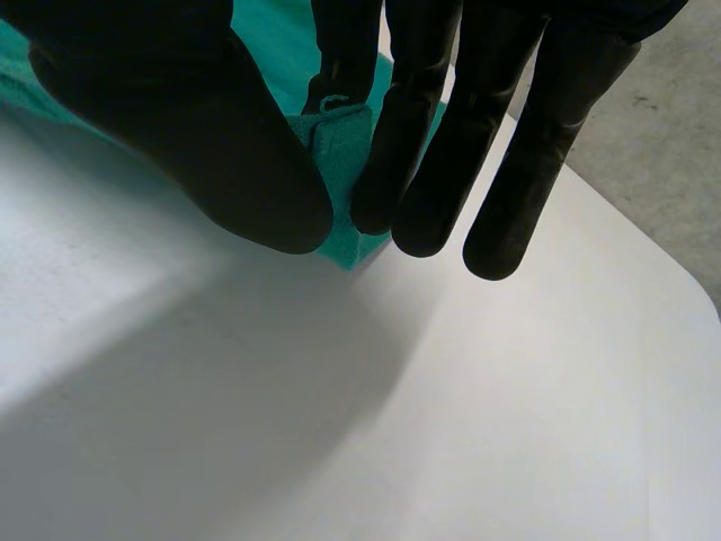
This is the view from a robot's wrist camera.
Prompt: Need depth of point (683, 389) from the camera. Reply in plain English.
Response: Somewhere near 34.7 centimeters.

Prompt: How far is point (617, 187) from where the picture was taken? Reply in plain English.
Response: 57.4 centimeters.

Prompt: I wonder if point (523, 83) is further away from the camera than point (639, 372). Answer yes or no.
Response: yes

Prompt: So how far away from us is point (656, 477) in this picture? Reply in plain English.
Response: Roughly 26.0 centimeters from the viewpoint.

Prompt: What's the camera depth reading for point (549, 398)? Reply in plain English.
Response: Maybe 24.8 centimeters.

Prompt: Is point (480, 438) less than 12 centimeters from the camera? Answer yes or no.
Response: no

